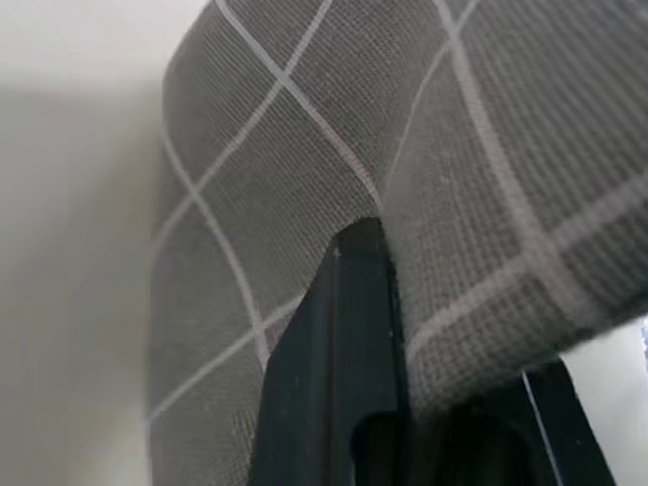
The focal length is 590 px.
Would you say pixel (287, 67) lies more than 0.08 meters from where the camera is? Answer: yes
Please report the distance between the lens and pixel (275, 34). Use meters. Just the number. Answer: 0.114
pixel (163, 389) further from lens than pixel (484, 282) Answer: yes
